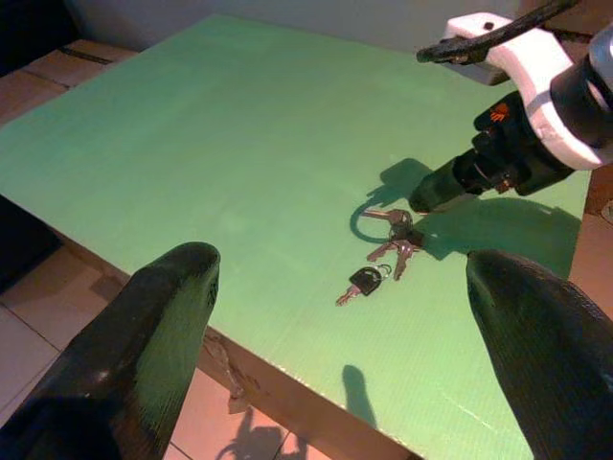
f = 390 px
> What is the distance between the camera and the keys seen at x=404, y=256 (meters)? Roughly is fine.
0.32 m.
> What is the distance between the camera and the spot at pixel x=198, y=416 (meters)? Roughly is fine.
0.76 m.
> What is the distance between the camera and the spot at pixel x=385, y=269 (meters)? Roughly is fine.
0.31 m.
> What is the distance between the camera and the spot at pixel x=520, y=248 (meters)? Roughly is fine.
0.32 m.
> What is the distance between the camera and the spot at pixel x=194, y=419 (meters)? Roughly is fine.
0.76 m.
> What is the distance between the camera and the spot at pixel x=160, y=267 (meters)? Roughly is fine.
0.08 m.
